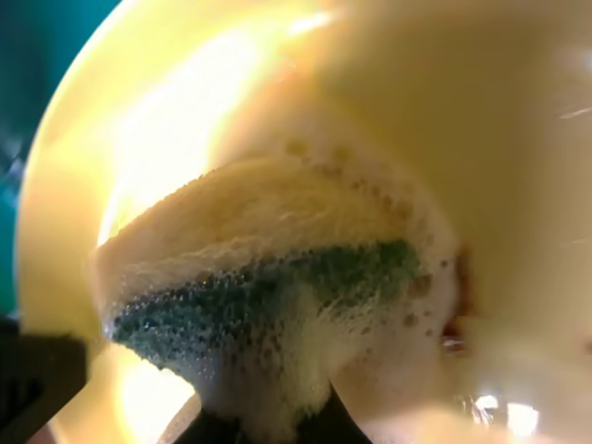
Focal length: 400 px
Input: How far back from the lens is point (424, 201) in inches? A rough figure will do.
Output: About 3 in.
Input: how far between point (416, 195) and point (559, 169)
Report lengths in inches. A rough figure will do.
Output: I get 1 in.
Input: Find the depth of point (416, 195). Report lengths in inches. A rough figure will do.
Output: The depth is 3 in.
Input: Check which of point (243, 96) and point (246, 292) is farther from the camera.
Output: point (243, 96)
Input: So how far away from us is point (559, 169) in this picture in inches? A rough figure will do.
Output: The depth is 3 in.
